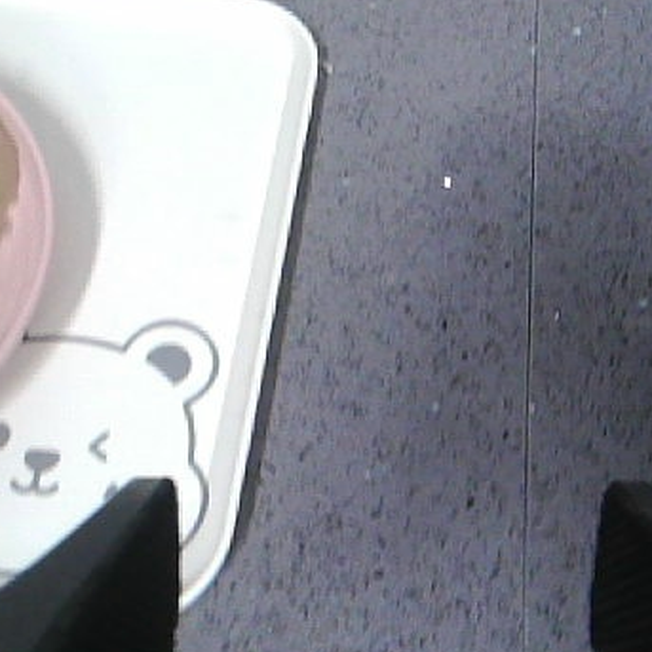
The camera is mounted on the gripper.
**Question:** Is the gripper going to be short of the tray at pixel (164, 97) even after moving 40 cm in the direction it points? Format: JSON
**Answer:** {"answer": false}

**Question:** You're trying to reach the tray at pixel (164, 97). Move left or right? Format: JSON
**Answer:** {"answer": "left"}

